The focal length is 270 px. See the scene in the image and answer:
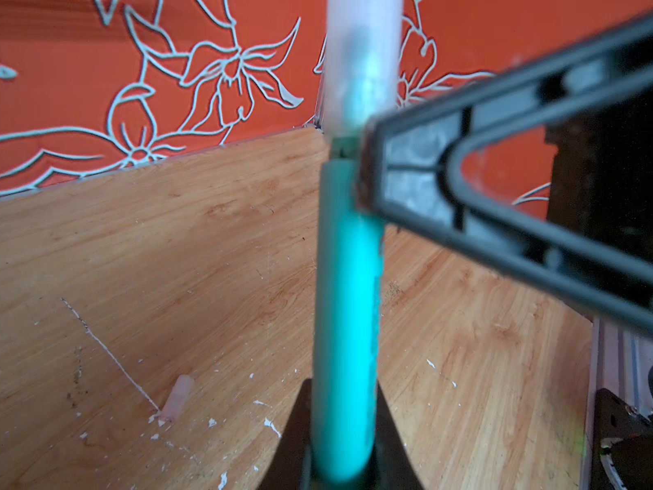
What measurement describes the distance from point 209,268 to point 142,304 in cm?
8.3

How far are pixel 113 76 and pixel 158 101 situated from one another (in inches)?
2.64

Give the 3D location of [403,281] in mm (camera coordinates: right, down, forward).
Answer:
(124, 54, 435)

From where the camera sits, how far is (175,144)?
0.533 meters

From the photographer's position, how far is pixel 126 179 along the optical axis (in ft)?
1.478

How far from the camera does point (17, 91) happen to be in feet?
1.159

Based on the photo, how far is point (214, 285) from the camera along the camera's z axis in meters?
0.361

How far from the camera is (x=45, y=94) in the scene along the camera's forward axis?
0.372m

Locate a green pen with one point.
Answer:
(345, 317)

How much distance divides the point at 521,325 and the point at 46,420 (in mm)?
574

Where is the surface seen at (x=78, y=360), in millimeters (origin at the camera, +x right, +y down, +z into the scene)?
(-240, 105, 278)

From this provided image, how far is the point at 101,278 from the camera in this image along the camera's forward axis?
335mm

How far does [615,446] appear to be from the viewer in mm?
309

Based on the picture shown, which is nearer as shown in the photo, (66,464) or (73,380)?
(66,464)

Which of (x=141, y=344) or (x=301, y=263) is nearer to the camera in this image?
(x=141, y=344)

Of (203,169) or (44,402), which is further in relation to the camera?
(203,169)

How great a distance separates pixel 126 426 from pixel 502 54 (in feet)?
2.319

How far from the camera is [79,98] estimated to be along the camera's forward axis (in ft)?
1.305
